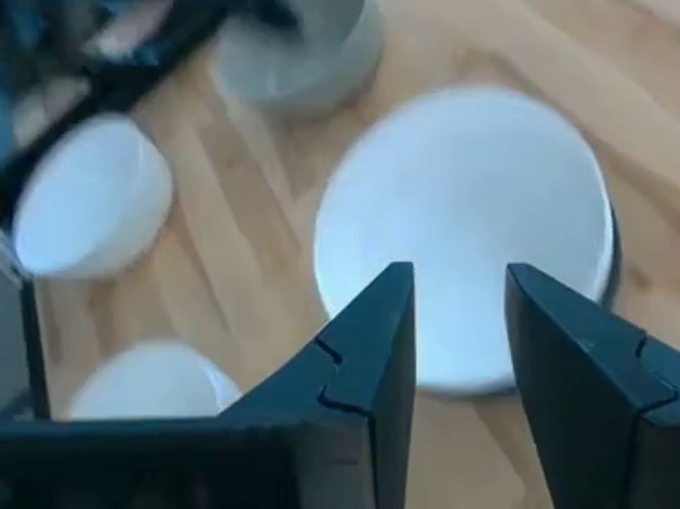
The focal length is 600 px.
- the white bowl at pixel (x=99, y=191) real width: 15.6 centimetres
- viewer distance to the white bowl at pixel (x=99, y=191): 59.3 centimetres
